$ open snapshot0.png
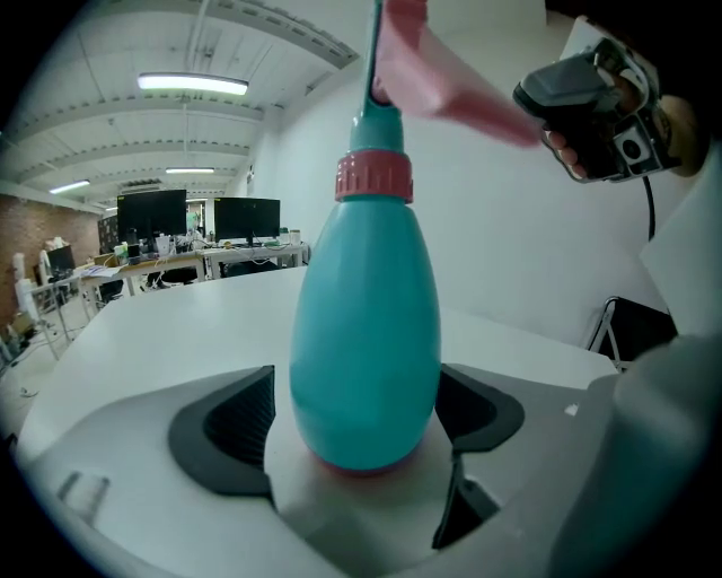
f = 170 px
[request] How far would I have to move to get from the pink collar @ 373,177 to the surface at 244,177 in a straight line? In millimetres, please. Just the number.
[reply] 4881
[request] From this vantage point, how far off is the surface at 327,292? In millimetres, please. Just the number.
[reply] 75
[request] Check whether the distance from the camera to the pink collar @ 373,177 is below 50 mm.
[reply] No
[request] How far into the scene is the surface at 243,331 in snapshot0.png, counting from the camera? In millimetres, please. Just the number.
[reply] 195
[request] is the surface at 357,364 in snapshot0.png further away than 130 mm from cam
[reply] No
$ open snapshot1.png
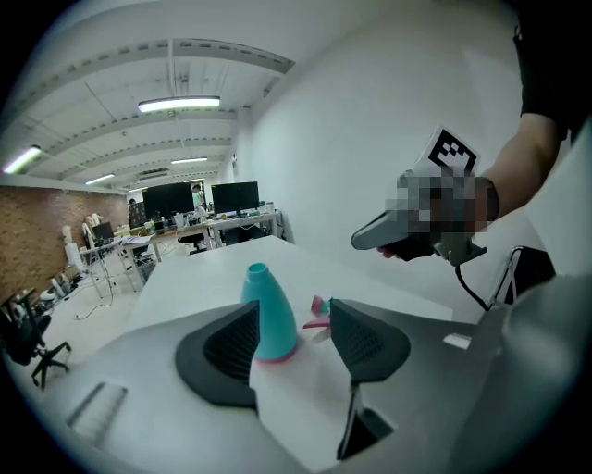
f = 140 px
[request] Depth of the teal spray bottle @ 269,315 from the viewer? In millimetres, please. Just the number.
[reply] 148
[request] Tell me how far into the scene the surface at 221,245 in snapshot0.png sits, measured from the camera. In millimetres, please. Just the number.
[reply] 1197
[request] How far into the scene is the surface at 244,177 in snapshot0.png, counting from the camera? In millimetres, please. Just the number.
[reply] 3196
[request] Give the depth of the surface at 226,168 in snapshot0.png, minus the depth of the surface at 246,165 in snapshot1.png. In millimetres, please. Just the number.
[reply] 996
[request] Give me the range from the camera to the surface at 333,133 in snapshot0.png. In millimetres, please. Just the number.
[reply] 1211
